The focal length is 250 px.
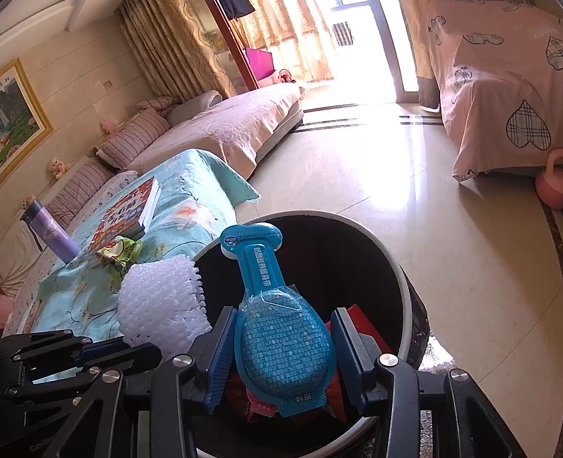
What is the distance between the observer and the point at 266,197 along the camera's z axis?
127.4cm

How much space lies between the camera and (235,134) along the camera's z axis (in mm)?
1261

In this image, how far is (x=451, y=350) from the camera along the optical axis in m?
0.448

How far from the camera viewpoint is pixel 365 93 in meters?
2.098

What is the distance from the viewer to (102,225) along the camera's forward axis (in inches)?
17.39

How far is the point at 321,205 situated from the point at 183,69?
85.51 inches

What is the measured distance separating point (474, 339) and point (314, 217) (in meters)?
0.574

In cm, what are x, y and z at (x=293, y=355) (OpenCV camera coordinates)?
(0.5, 5.2, 9.5)

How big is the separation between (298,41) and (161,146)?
7.803ft

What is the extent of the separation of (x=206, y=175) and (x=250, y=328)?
52.7 cm

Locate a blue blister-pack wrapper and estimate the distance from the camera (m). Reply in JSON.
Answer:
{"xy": [273, 319], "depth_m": 0.105}

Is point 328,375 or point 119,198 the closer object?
point 328,375

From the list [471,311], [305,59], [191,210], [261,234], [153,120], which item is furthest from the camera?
[305,59]

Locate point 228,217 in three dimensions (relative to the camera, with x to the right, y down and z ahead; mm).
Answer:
(-104, -23, 493)

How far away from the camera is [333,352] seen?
0.099 metres

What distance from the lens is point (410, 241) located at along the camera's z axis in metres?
0.750

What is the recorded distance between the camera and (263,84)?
2.674 meters

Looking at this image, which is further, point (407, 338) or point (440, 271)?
point (440, 271)
